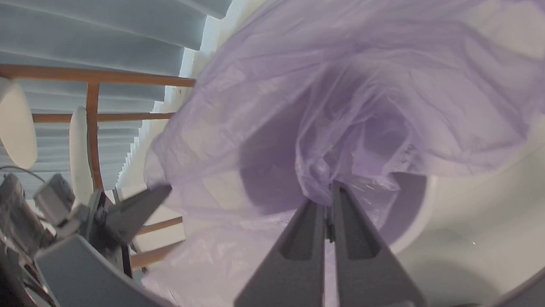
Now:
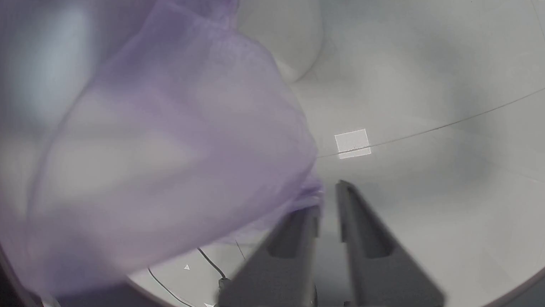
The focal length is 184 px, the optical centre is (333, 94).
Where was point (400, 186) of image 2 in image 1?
[481, 219]
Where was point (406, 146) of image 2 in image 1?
[482, 190]
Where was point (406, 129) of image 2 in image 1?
[481, 179]
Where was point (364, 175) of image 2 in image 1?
[454, 217]
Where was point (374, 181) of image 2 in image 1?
[461, 219]
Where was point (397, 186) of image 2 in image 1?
[479, 219]
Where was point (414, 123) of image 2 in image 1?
[486, 173]
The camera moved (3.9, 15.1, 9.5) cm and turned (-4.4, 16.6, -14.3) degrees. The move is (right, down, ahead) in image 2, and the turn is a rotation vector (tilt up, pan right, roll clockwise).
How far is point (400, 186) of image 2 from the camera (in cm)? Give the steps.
Same point in image 1: (481, 219)
Lens distortion: too large to triangulate
Depth ≈ 28.4 cm
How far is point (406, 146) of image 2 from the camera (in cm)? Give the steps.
Same point in image 1: (482, 190)
Lens distortion: too large to triangulate
Depth ≈ 28.7 cm
